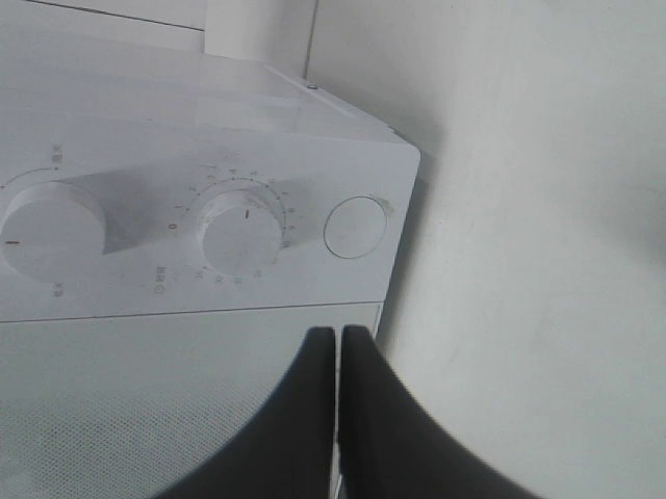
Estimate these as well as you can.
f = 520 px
the push-button @ column 358, row 227 distance from viewpoint = 27 centimeters
the point at column 484, row 336 vs the point at column 654, row 137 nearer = The point at column 654, row 137
measured depth of the point at column 424, row 283 = 29 centimeters
camera range to the point at column 225, row 31 = 82 centimeters
